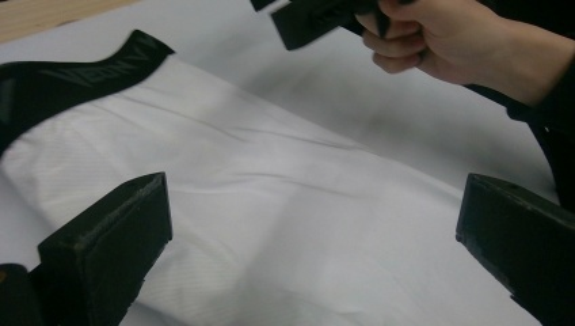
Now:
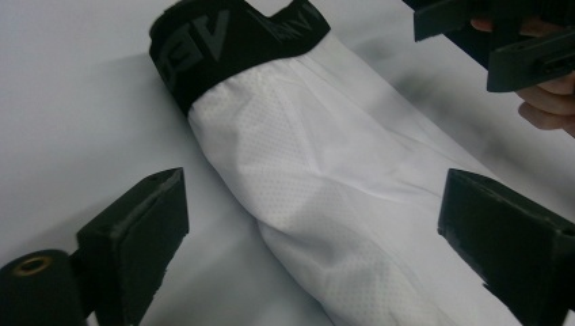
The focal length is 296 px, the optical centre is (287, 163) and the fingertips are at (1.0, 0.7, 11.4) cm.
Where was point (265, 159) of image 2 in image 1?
[73, 191]
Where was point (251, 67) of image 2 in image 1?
[45, 119]
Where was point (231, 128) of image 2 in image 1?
[31, 175]
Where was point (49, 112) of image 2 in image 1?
out of view
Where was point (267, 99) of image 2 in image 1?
[70, 142]
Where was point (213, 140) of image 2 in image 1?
[24, 188]
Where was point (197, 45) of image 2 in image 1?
out of view
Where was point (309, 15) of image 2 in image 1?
[146, 46]
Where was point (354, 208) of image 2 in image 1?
[177, 209]
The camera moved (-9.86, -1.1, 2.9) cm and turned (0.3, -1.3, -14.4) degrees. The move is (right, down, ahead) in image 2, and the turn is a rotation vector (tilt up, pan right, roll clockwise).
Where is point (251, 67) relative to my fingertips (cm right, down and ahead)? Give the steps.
Match in image 1: (45, 119)
Lens distortion: small
Without the rotation = (45, 119) rotated by (-0.3, 1.3, 14.4) degrees = (74, 64)
Parallax in x = 74 − 251 = -177 px
Pixels from centre = 74 − 287 = -213 px
Depth = (focal length × move right − pixels from centre × move ahead) / parallax = (296 × (-9.86) − (-213) × 2.9) / (-177) = (-2918.56 − (-617.7)) / (-177) = -2300.86 / (-177) = 13.0 cm
Right of the camera = (x − centre x) × depth / focal length = (251 − 287) × 13.0 / 296 = -1.6 cm
Down from the camera = (y − centre y) × depth / focal length = (67 − 163) × 13.0 / 296 = -4.2 cm
Offset = (right, down, depth) − fingertips = (-1.6, -4.2, 13.0) − (1.0, 0.7, 11.4) = (-2.6, -4.9, 1.6) cm
Between the fingers? no
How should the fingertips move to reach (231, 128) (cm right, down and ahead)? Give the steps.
Match in image 1: (31, 175)
Lens distortion: small
Without the rotation = (31, 175) rotated by (-0.3, 1.3, 14.4) degrees = (47, 114)
Parallax in x = 47 − 231 = -184 px
Pixels from centre = 47 − 287 = -240 px
Depth = (focal length × move right − pixels from centre × move ahead) / parallax = (296 × (-9.86) − (-240) × 2.9) / (-184) = (-2918.56 − (-696)) / (-184) = -2222.56 / (-184) = 12.1 cm
Right of the camera = (x − centre x) × depth / focal length = (231 − 287) × 12.1 / 296 = -2.3 cm
Down from the camera = (y − centre y) × depth / focal length = (128 − 163) × 12.1 / 296 = -1.4 cm
Offset = (right, down, depth) − fingertips = (-2.3, -1.4, 12.1) − (1.0, 0.7, 11.4) = (-3.3, -2.1, 0.7) cm
Between the fingers? no
